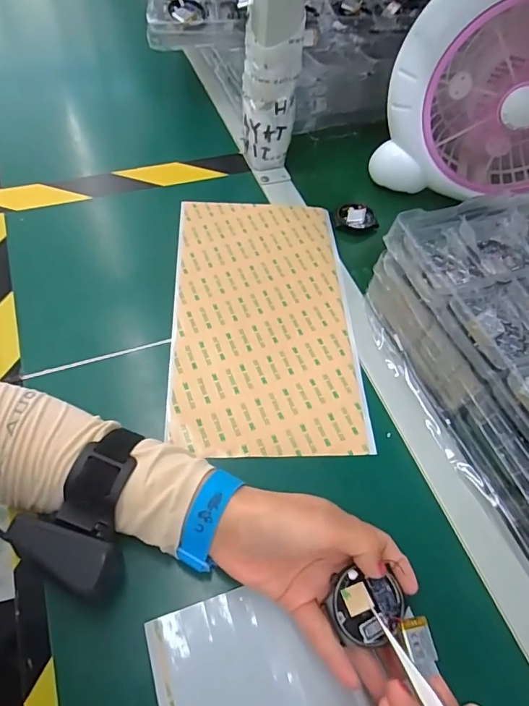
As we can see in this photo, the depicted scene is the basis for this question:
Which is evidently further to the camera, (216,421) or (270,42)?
(270,42)

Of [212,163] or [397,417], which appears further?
[212,163]

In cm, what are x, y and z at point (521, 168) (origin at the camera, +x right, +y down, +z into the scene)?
(31.5, -22.5, 55.4)

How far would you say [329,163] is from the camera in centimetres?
65.6

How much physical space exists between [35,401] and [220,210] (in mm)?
299

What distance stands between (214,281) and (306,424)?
0.174 meters

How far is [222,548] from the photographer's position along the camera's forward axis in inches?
10.84

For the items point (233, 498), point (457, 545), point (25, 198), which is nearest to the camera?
point (233, 498)

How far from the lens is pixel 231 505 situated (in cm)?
27.1

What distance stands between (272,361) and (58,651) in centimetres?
25.6

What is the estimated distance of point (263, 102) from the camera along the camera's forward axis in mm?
476

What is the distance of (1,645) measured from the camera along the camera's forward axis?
417 millimetres

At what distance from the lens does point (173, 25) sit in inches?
21.01

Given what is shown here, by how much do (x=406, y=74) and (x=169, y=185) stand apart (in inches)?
11.12

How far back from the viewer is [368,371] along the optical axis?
1.347ft

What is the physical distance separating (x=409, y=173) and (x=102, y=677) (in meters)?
0.567

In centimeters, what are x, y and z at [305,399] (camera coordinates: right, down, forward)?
(3.5, 4.0, 38.8)

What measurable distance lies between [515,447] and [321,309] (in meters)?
0.206

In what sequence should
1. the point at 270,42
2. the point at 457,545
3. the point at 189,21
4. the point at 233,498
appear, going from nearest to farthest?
1. the point at 233,498
2. the point at 457,545
3. the point at 270,42
4. the point at 189,21

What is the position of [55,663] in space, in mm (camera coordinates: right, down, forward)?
(-128, 190, 277)

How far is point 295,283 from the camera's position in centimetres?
45.8

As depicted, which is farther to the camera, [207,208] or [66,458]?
[207,208]

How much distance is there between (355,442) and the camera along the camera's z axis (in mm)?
370
